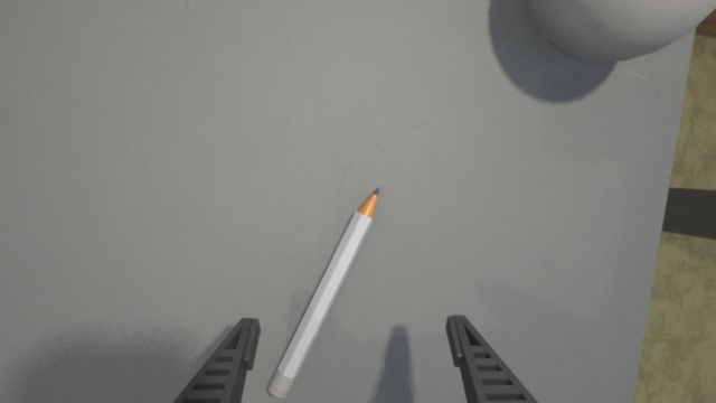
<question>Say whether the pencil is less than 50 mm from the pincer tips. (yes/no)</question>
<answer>yes</answer>
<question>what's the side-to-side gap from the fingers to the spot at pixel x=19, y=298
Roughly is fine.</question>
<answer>left by 124 mm</answer>
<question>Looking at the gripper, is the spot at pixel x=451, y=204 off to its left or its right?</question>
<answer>right</answer>
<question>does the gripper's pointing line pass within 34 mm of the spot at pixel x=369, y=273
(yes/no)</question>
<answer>yes</answer>
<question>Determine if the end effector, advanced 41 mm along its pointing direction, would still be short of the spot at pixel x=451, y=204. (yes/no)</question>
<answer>yes</answer>
